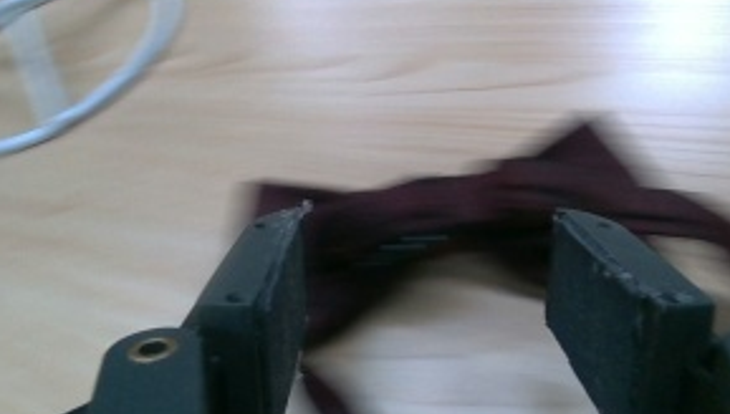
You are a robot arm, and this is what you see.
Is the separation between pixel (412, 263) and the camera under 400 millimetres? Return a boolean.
true
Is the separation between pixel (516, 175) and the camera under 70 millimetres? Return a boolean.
false
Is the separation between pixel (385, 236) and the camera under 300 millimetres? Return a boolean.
true
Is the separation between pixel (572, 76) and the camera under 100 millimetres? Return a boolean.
false
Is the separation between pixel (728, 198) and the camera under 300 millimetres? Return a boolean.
true
